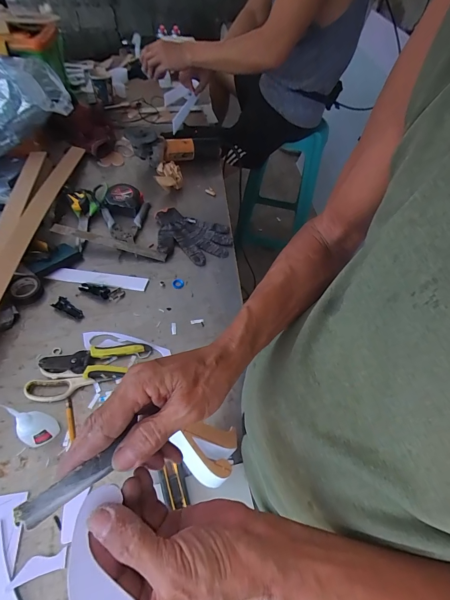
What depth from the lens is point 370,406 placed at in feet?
0.824

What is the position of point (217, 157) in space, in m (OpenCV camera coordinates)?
(-0.022, -0.433, 0.944)

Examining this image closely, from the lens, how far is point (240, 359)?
10.80 inches

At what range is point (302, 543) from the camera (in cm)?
22.8

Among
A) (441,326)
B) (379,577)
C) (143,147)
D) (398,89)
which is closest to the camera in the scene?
(441,326)

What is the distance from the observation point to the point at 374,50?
110.2 cm

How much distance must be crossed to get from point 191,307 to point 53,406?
0.286 m

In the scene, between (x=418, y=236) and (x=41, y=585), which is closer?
(x=418, y=236)

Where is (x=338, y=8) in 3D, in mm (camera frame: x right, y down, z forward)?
(327, -837, 891)

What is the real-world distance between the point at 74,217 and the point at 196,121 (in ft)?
1.811

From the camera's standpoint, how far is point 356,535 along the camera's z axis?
24.6cm

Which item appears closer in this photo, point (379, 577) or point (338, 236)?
point (379, 577)

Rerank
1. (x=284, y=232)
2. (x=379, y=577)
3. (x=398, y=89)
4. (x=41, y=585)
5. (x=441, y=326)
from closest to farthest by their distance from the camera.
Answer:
(x=441, y=326)
(x=379, y=577)
(x=398, y=89)
(x=41, y=585)
(x=284, y=232)

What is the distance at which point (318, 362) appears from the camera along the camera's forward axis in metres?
0.292

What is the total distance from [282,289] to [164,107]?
1058 mm

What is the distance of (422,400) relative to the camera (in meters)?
0.211

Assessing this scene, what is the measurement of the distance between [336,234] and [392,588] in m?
0.316

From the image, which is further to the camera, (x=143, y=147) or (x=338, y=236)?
(x=143, y=147)

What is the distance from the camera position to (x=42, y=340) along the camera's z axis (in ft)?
1.798

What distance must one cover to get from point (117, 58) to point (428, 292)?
161.1 centimetres

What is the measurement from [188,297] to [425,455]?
1.589ft

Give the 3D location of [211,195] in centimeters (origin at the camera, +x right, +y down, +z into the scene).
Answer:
(-3.7, -28.5, 85.0)

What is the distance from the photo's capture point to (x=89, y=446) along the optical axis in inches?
8.50
